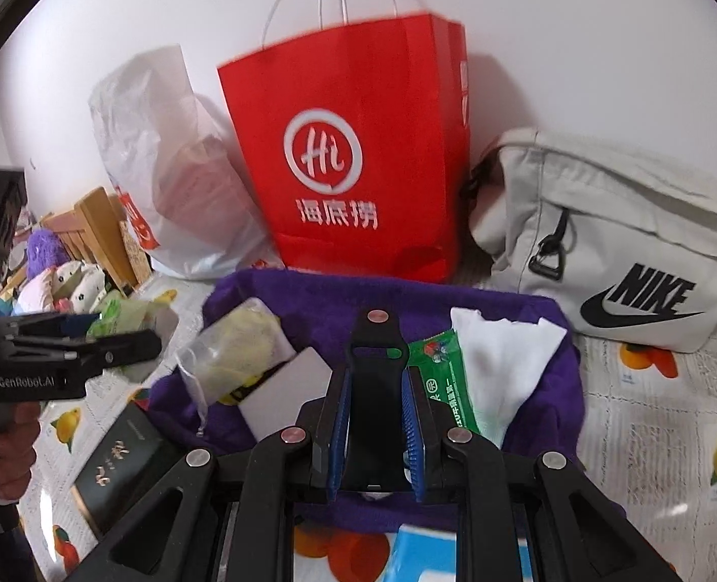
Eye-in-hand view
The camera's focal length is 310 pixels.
What is the depth separation between the spot at (376, 561) and the spot at (569, 98), the farther of the two (metres)? Tell me briefly.
0.081 m, approximately.
More than 0.1 m between the camera and the green sachet @ (444, 382)? Yes or no?
yes
From the spot at (601, 408), how far is the green sachet @ (444, 382) (metres)? Tell me briefly.
Looks like 0.154 m.
Quick one: depth of the spot at (371, 521) (metres)? Answer in a sentence.
Its depth is about 0.151 m.
Depth to the spot at (601, 408), please. (in metres) Tell me briefly.
Close to 0.196 m.
How far from the camera would you say the spot at (594, 203) is (metres)? Answer in a sentence.
The spot at (594, 203) sits about 0.191 m away.
Depth estimate for the spot at (428, 186), please. (in metres) Tell me briefly.
About 0.253 m.
Please report the distance between the lens and the spot at (194, 421). (in metres) Answer in a sentence.
It's about 0.247 m away.
